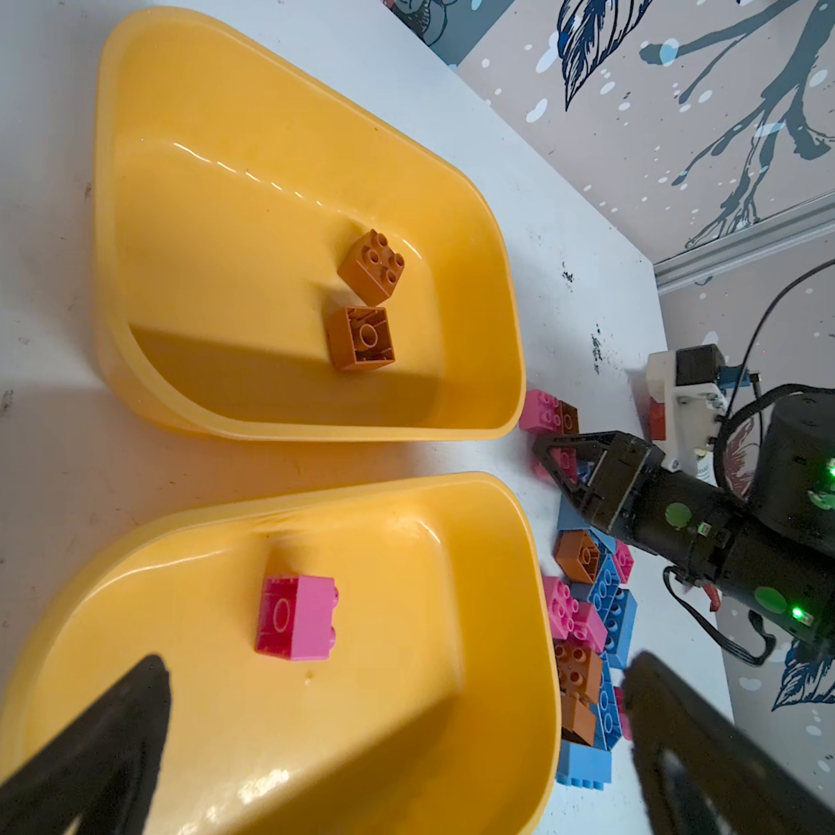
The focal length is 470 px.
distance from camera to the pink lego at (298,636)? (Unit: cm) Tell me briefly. The pink lego at (298,636) sits about 19.6 cm away.
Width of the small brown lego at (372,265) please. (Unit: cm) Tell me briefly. Best guess: 3.5 cm.
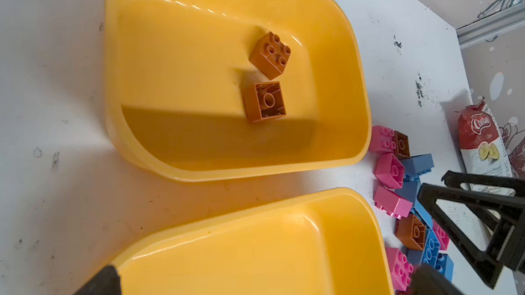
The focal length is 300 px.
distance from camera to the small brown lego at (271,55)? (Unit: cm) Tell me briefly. The small brown lego at (271,55) sits about 29.4 cm away.
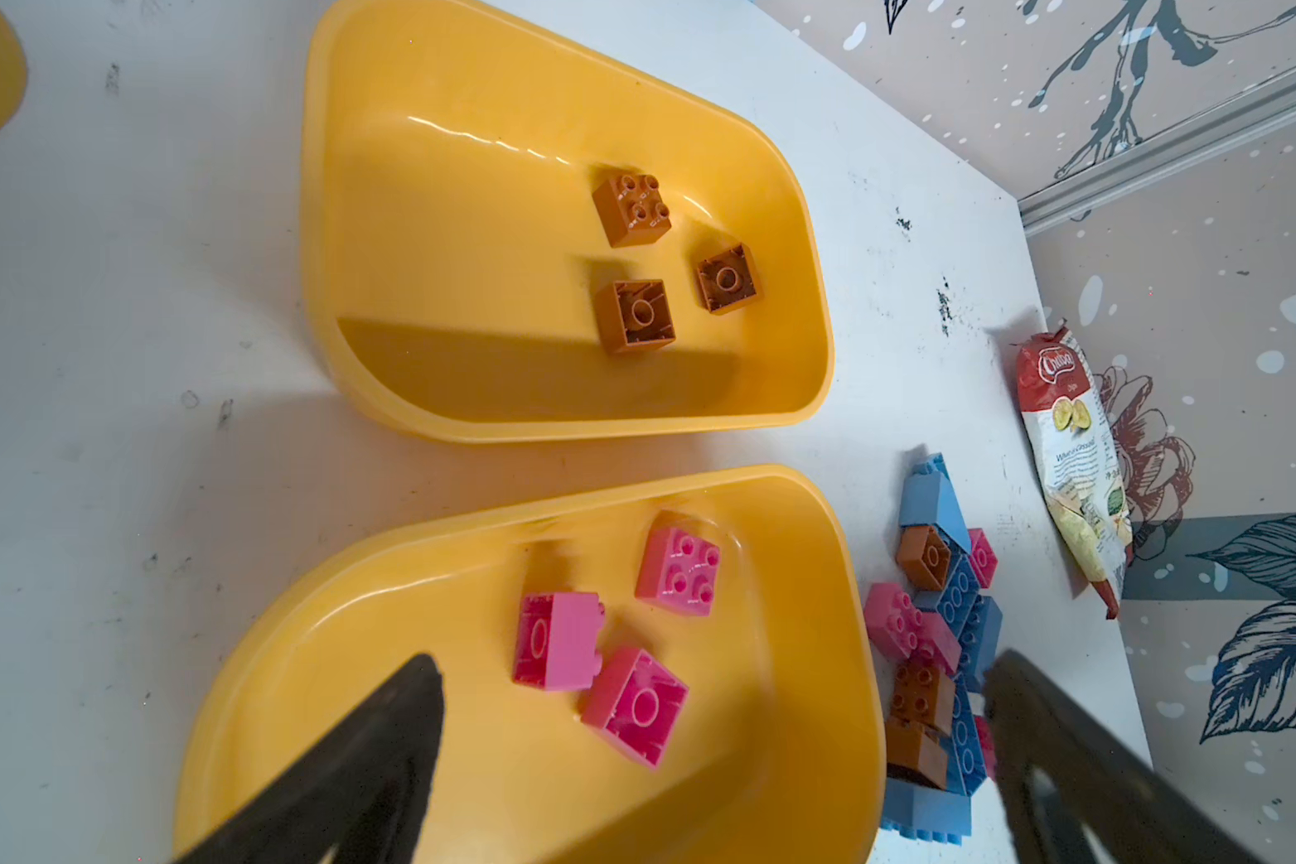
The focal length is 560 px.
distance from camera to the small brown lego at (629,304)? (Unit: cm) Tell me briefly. The small brown lego at (629,304) sits about 28.4 cm away.
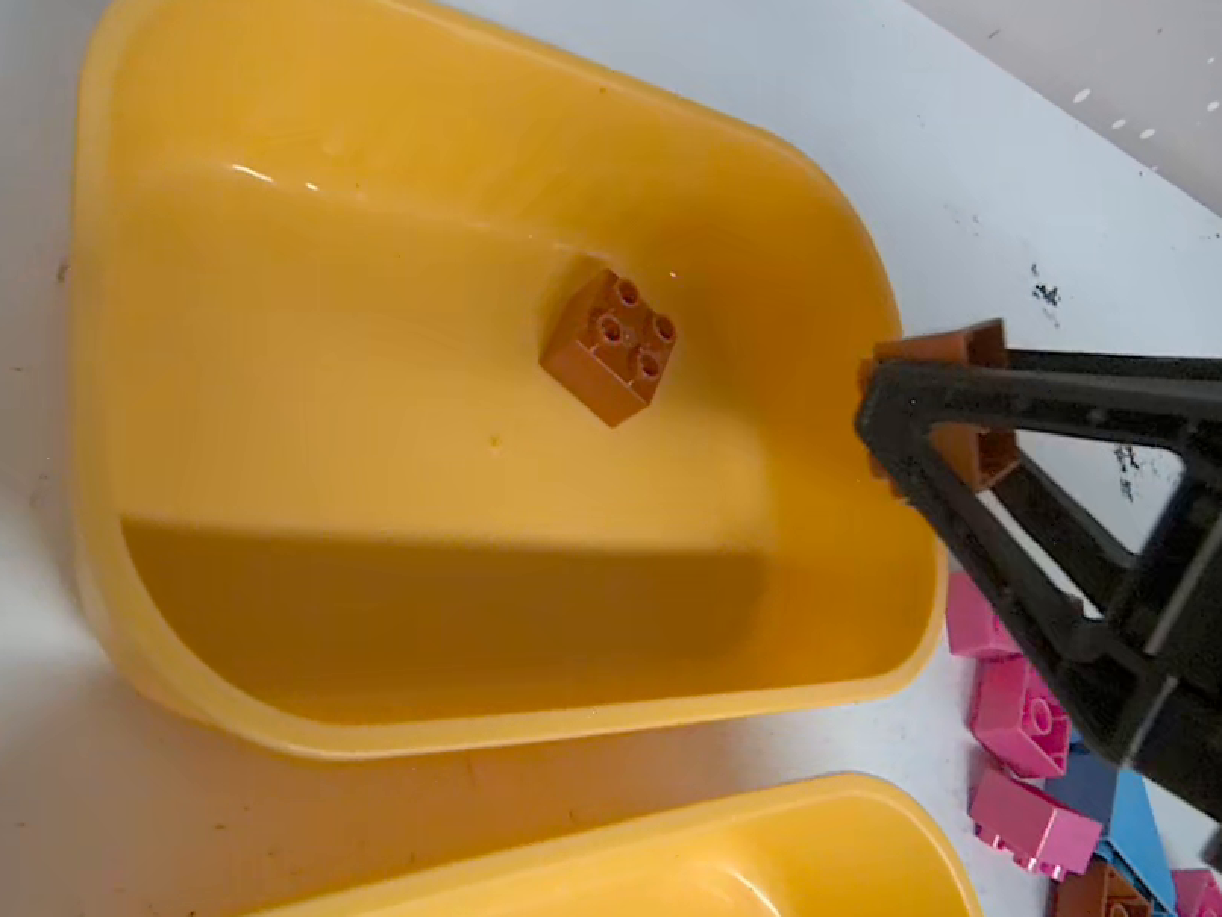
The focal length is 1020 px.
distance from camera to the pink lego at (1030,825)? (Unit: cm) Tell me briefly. The pink lego at (1030,825) sits about 38.0 cm away.
